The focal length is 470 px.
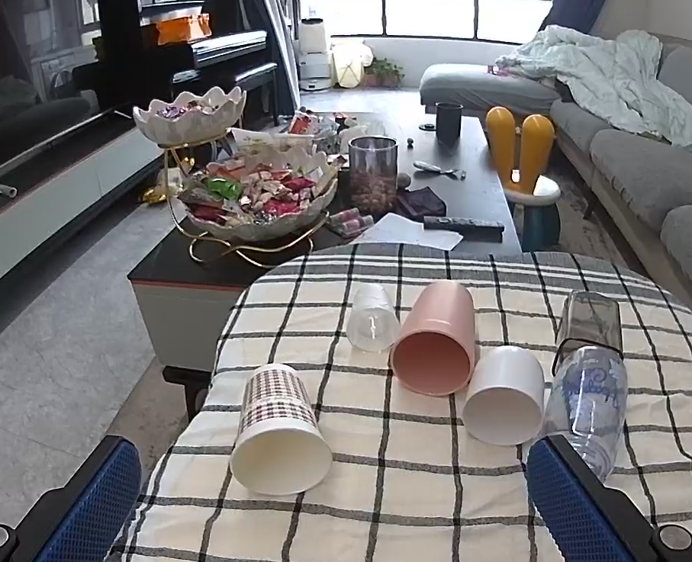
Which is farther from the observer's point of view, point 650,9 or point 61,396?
point 650,9

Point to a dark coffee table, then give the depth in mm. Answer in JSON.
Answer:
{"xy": [461, 168], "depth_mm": 1184}

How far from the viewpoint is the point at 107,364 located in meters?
1.17

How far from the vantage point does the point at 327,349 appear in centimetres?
47.0

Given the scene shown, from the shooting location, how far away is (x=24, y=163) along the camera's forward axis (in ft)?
5.35

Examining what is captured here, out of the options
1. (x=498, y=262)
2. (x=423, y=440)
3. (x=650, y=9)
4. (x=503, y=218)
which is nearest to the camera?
(x=423, y=440)

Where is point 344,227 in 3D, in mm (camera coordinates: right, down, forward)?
(-3, -98, 858)

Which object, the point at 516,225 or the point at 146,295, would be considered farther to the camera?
the point at 516,225

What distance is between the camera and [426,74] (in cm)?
263.3

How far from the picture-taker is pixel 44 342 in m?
1.25

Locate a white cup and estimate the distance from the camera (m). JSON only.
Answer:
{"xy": [506, 393], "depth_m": 0.336}

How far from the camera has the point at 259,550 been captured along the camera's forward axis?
0.29 metres

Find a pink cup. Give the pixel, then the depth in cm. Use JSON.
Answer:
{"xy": [437, 338], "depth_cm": 40.5}

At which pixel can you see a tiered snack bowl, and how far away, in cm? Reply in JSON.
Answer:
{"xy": [253, 203], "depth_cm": 77.7}

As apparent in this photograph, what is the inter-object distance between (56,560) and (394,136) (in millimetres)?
1490

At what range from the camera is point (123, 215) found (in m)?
2.03

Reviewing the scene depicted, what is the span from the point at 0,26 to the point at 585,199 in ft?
8.75

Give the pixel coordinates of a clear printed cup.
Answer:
(590,397)

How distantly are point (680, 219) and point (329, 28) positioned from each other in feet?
13.88

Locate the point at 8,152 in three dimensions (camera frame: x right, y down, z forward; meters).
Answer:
(-1.361, -0.544, 1.489)

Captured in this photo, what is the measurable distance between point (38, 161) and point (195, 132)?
148.2cm

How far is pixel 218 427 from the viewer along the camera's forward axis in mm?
386

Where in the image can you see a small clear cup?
(371,317)
